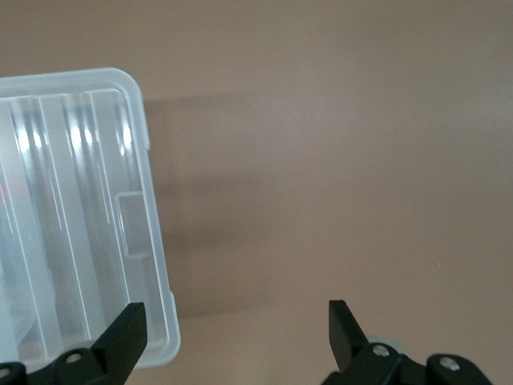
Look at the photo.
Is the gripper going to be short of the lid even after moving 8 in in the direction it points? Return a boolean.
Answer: True
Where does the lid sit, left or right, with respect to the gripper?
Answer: Left for the lid.
